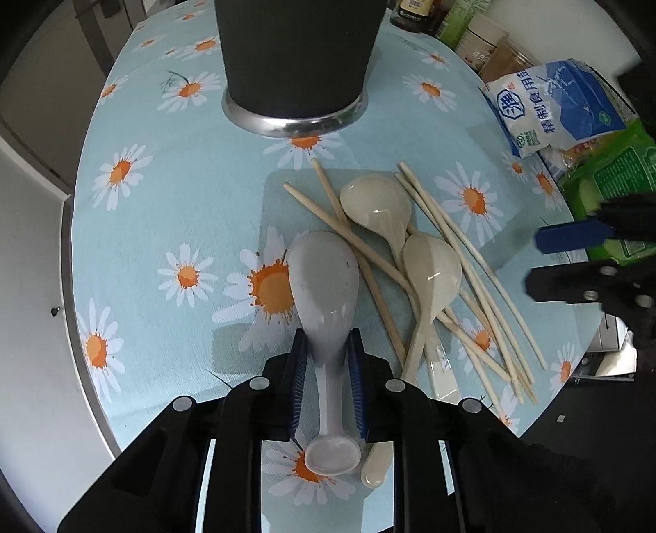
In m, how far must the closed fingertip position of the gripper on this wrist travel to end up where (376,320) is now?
0.029

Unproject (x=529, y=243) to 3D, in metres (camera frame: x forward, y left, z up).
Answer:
(0.166, -0.171, 0.026)

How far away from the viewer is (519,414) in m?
0.134

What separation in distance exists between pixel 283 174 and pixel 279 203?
0.82 inches

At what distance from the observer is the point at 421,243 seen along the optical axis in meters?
0.139

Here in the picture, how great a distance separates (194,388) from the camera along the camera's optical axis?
116 millimetres

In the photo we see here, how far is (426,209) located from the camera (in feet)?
0.508

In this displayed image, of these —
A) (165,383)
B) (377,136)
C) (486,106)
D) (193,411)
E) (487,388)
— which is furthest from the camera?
(486,106)

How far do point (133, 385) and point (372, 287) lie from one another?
160 millimetres

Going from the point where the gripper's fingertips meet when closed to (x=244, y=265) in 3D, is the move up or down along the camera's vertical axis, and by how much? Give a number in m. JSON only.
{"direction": "up", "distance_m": 0.040}

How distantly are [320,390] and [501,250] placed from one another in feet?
0.525

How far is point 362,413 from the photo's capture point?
0.234 feet

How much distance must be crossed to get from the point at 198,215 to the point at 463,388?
0.653 feet

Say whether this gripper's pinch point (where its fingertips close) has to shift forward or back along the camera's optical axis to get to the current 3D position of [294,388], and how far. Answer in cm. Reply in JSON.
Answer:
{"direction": "back", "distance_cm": 5.1}

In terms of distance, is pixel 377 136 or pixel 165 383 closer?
pixel 165 383

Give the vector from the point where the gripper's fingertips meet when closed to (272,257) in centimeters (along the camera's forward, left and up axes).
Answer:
(0.7, 3.1, 4.4)

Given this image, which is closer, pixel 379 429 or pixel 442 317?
pixel 379 429

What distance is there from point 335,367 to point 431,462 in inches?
2.86

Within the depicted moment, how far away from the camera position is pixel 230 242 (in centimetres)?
13.6

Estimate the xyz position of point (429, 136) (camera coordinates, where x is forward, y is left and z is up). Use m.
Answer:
(0.173, -0.081, 0.112)

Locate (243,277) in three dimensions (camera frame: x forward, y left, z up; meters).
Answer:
(0.133, 0.047, -0.002)

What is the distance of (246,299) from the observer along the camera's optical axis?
0.131m

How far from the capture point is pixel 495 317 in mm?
149

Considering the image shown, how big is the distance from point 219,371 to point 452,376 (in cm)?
13.5

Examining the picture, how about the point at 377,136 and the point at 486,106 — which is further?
the point at 486,106

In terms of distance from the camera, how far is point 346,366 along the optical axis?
119 mm

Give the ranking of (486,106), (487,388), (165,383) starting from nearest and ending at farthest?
(165,383)
(487,388)
(486,106)
